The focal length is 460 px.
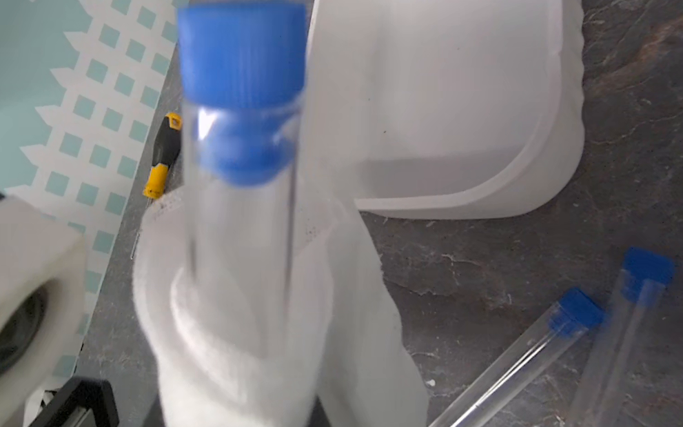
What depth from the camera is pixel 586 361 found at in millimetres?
253

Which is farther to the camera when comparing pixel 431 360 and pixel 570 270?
pixel 431 360

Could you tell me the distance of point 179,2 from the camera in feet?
2.496

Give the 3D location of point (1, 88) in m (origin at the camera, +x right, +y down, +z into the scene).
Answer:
(-0.484, -0.162, 0.556)

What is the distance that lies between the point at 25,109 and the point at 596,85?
67.0 cm

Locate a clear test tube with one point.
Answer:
(240, 138)

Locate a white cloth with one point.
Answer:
(236, 368)

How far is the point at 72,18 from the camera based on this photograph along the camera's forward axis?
0.621 metres

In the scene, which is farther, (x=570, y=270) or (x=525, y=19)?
(x=525, y=19)

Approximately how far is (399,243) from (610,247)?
112mm

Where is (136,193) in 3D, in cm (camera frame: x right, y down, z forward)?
(-29.8, -2.5, 62.9)

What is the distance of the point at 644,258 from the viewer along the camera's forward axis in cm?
24.3

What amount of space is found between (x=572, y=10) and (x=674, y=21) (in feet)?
0.157

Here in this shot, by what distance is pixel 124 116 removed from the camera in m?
0.701

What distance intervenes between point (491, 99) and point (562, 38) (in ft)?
0.290

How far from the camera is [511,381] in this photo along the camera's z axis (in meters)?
0.272

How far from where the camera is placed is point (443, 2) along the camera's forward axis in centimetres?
35.2

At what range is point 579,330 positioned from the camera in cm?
25.5

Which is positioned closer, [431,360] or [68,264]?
[68,264]
